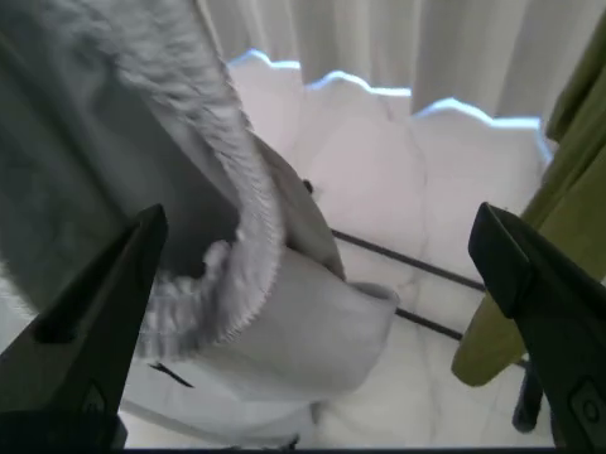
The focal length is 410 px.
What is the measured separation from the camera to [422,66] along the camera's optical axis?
48.88 inches

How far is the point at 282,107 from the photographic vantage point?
1.481 metres

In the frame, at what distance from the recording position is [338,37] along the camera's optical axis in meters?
1.364

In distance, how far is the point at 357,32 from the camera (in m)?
1.301

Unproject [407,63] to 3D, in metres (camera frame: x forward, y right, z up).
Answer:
(1.308, 0.332, 0.523)

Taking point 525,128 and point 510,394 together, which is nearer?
point 510,394

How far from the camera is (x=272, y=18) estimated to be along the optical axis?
1412 millimetres

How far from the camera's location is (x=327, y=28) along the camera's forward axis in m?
1.340

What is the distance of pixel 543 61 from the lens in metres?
1.082

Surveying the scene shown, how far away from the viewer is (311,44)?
137.9 centimetres

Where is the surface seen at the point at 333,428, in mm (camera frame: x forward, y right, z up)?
(936, 71, -461)

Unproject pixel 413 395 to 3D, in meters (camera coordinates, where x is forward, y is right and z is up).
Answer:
(0.950, 0.256, -0.389)

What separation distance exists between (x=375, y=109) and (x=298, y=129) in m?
0.274

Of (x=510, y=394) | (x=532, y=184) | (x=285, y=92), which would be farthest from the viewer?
(x=285, y=92)

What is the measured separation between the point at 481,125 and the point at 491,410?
0.848 m

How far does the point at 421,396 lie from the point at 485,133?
829mm

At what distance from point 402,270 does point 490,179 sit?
1.295ft

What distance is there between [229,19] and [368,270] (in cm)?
106.8

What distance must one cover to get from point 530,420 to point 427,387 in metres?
0.214

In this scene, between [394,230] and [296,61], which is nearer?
[394,230]

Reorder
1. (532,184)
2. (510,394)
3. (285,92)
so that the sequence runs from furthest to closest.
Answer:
1. (285,92)
2. (532,184)
3. (510,394)

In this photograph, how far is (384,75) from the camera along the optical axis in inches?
54.71

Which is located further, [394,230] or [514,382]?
[394,230]
